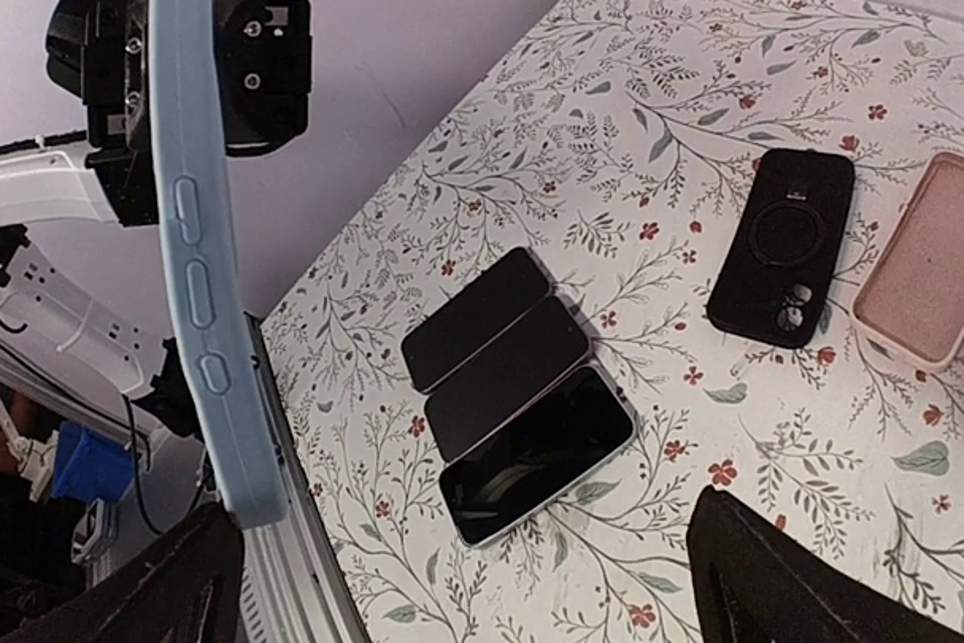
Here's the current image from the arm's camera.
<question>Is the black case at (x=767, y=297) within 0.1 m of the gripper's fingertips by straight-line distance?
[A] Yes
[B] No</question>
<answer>B</answer>
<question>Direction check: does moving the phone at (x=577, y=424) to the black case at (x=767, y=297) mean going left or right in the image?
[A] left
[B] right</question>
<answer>B</answer>
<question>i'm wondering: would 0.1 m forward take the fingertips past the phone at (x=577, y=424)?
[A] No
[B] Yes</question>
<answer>A</answer>
